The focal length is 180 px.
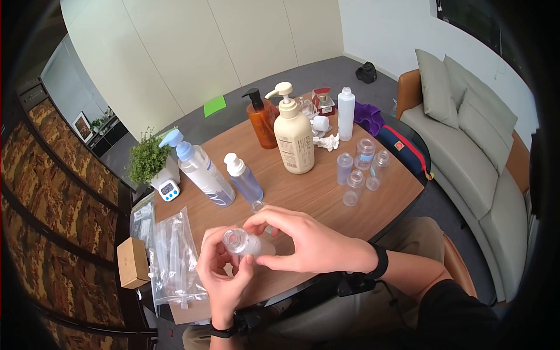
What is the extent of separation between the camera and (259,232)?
284mm

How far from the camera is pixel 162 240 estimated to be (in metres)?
0.434

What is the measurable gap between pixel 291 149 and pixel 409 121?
0.972 metres

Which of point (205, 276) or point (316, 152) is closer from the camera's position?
point (205, 276)

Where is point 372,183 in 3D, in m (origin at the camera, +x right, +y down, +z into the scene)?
(0.257, 0.023, 0.397)

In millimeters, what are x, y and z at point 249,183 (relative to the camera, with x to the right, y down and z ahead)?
(-47, 21, 402)

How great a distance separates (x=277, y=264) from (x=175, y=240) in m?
0.360

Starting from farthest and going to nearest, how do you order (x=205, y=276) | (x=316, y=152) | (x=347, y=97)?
(x=316, y=152) > (x=347, y=97) > (x=205, y=276)

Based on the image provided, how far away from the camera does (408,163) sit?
0.396 metres

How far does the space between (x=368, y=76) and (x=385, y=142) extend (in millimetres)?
2016

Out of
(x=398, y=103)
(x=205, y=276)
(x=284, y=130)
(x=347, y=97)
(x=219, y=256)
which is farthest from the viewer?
(x=398, y=103)

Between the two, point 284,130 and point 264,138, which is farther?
point 264,138

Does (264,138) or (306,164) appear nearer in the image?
(306,164)

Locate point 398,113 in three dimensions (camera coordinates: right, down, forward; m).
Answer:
(0.833, -0.396, 0.902)

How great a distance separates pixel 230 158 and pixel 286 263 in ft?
0.714

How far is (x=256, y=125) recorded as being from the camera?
49.5 centimetres

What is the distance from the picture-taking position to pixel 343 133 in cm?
47.8

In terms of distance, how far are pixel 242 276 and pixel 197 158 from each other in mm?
245

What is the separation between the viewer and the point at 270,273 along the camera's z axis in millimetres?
346

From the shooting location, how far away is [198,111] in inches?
89.15

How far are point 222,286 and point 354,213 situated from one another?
310 millimetres

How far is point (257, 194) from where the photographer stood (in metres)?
0.430

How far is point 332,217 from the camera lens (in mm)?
380
